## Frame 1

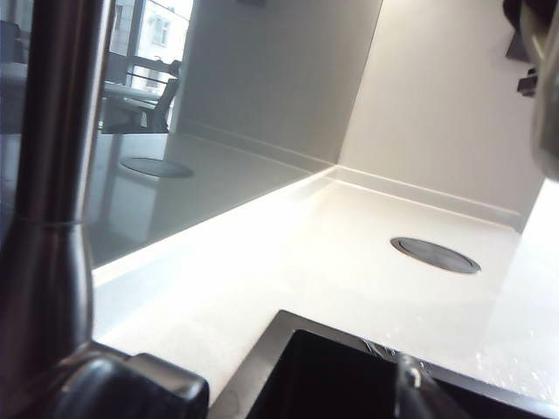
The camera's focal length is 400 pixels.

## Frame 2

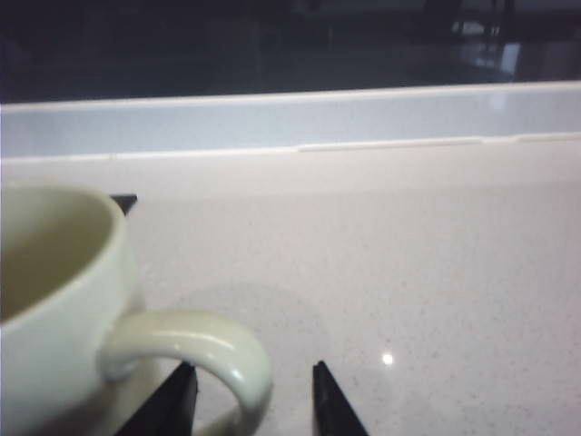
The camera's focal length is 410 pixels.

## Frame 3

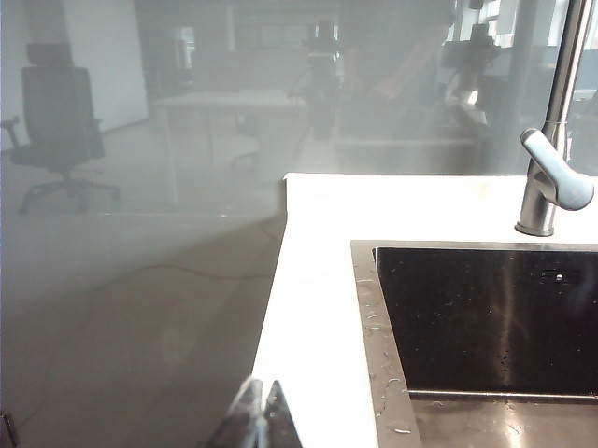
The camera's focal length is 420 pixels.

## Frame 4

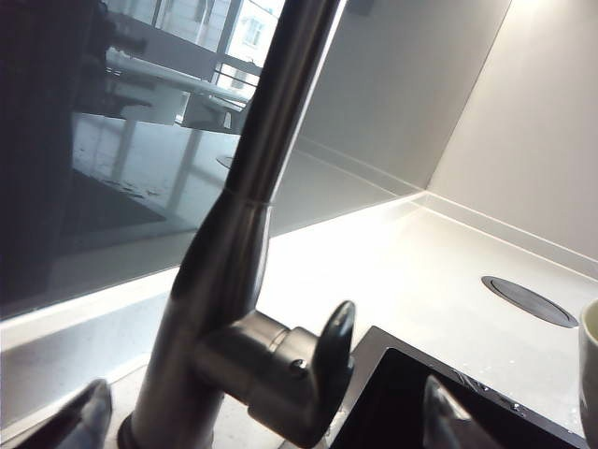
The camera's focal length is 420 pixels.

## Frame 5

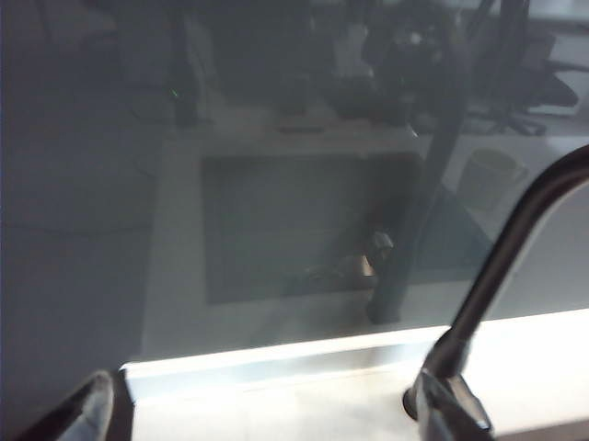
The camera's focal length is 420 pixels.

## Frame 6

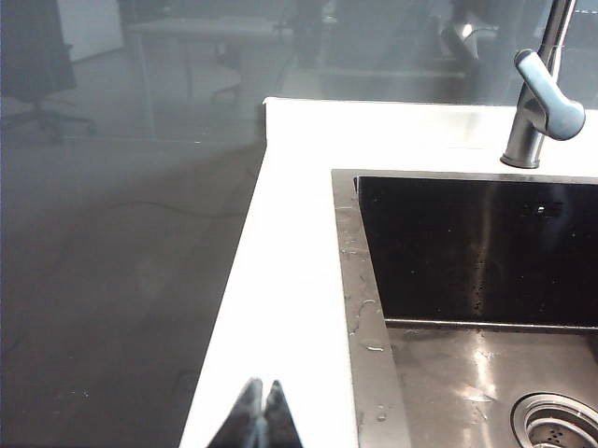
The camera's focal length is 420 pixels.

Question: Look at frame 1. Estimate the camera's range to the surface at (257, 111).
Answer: ~56.3 cm

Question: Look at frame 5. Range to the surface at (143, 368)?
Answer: ~43.7 cm

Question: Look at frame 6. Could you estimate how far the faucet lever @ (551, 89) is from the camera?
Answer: ~44.7 cm

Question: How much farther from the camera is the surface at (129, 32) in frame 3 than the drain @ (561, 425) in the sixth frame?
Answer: 11.6 cm

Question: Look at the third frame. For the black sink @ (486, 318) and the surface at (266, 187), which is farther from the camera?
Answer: the surface at (266, 187)

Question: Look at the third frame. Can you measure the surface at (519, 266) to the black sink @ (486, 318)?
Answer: ~7.6 cm

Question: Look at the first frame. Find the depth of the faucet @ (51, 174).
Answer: ~14.2 cm

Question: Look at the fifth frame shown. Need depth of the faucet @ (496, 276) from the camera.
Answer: ~33.9 cm

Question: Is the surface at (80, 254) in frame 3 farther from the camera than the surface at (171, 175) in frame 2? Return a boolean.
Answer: true

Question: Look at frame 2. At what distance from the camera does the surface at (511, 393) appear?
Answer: ~16.5 cm

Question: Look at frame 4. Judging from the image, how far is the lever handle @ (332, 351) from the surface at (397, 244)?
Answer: ~70.5 cm

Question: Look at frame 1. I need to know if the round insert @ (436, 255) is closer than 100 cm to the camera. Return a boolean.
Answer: true

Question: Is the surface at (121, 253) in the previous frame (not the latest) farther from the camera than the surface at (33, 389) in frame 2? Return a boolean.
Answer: true

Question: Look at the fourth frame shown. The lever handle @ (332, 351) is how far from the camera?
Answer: ~11.9 cm

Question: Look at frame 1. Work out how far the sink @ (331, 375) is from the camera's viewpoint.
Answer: ~36.6 cm

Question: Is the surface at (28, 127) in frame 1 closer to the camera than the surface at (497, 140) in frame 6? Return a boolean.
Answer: true

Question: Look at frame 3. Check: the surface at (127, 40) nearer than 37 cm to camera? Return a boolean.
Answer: false

